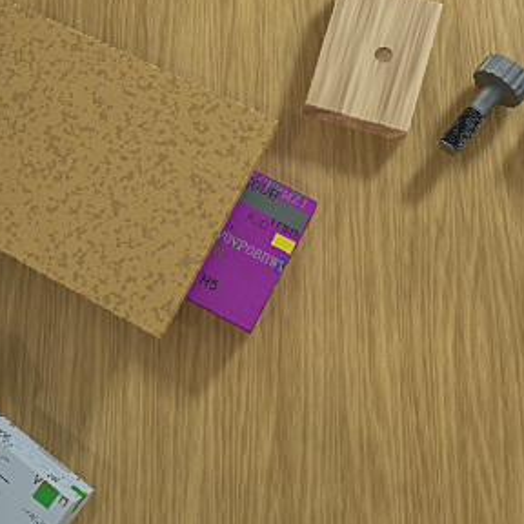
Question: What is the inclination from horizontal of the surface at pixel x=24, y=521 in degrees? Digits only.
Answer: 0

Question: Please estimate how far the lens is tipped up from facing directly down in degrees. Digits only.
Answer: 8

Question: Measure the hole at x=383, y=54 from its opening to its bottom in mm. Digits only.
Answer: 3

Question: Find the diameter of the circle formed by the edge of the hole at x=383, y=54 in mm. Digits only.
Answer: 8

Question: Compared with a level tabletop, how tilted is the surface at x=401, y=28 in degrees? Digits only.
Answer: 0

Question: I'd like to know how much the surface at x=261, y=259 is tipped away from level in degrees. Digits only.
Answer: 0

